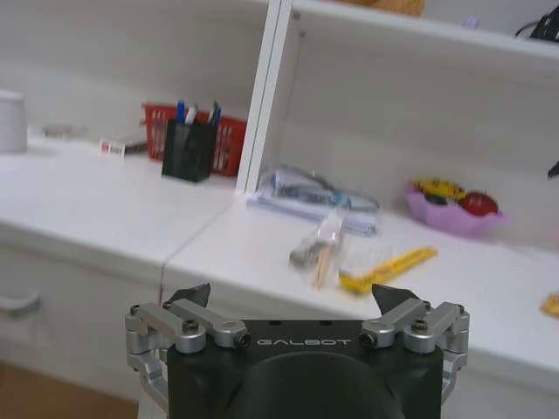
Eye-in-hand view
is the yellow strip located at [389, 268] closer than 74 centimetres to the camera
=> yes
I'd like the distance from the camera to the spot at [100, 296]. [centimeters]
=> 35.8
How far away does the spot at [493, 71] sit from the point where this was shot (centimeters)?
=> 69.3
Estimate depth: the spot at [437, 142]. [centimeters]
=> 80.5
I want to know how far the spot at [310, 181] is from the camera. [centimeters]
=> 66.2
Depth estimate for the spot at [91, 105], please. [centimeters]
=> 90.9
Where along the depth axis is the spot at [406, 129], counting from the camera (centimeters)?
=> 80.8
